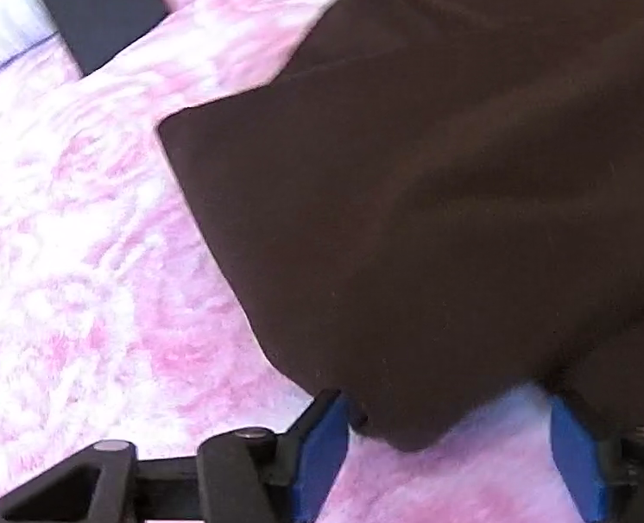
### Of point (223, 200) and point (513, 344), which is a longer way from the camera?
I think point (223, 200).

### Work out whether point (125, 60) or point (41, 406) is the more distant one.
Point (125, 60) is more distant.

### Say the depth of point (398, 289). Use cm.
Around 19.5 cm.

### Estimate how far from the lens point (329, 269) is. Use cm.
Close to 21.4 cm.

